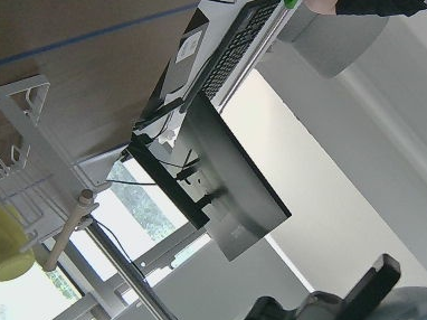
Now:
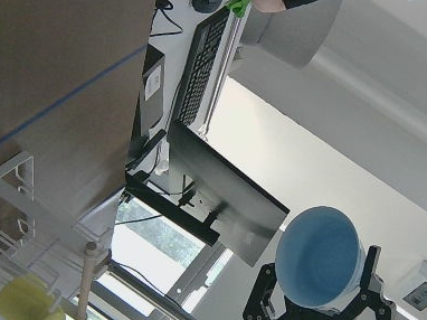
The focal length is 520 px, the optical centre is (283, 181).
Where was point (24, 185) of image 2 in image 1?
[31, 110]
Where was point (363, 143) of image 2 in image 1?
[367, 169]
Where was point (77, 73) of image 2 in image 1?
[121, 9]
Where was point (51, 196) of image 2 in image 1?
[54, 131]
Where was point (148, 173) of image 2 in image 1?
[151, 139]
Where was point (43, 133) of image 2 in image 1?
[66, 62]
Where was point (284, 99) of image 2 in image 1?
[302, 104]
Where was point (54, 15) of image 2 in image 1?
out of view
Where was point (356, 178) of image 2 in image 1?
[350, 201]
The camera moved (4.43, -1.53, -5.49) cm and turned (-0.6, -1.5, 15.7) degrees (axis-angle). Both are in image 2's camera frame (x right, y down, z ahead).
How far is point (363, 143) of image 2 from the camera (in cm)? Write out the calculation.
Match in image 1: (367, 169)
Lens distortion: small
With the camera's turn undone = (367, 169) rotated by (0.6, 1.5, -15.7) degrees = (374, 139)
Parallax in x = 374 - 363 = 11 px
Pixels from centre = 374 - 283 = 91 px
Depth = (focal length * move right - pixels from centre * move ahead) / parallax = (520 * 4.43 - 91 * (-5.49)) / 11 = (2303.6 - (-499.59)) / 11 = 2803.19 / 11 = 254.8 cm
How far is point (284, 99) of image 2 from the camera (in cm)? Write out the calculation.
Match in image 1: (302, 104)
Lens distortion: small
With the camera's turn undone = (302, 104) rotated by (0.6, 1.5, -15.7) degrees = (293, 94)
Parallax in x = 293 - 284 = 9 px, too small to triangulate
Estimated depth ≈ 254.6 cm
